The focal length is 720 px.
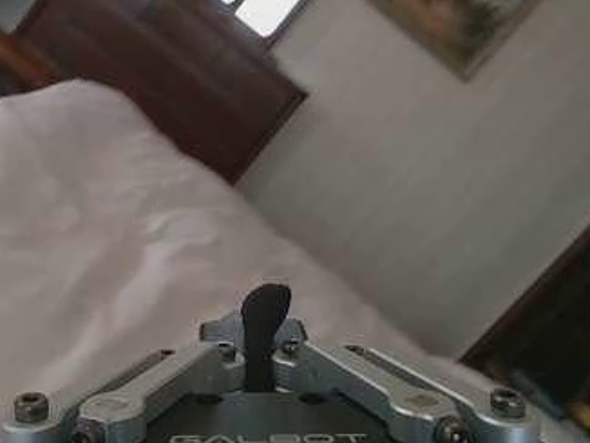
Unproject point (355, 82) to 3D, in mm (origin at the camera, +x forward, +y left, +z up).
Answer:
(3352, -276, 653)

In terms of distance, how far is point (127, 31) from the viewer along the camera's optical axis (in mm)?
2776

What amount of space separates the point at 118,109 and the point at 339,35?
2105 mm

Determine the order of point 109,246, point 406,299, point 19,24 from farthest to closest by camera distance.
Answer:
point 406,299 → point 19,24 → point 109,246

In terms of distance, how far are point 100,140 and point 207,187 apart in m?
0.260

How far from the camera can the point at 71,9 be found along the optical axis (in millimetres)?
2736

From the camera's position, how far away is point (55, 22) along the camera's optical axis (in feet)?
9.000

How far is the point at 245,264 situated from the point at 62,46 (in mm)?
2018

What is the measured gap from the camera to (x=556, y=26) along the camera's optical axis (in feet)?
11.018

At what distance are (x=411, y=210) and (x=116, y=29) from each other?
1.647 meters

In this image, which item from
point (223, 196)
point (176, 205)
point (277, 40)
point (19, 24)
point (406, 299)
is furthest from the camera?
point (406, 299)

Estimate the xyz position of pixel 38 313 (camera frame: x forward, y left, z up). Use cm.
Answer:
(59.3, 21.8, -7.9)

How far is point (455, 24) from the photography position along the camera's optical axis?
3.310 meters

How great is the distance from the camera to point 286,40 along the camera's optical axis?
327.1cm

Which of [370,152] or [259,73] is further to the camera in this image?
[370,152]

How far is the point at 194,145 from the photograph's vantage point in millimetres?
2920

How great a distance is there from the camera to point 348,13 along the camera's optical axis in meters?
3.263

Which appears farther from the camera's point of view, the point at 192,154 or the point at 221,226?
the point at 192,154

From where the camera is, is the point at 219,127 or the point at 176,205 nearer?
the point at 176,205

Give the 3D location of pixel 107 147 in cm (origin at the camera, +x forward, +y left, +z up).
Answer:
(116.1, 31.3, 12.4)

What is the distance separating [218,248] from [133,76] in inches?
75.78

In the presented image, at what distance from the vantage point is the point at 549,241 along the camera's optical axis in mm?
3639

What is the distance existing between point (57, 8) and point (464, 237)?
2.174 m
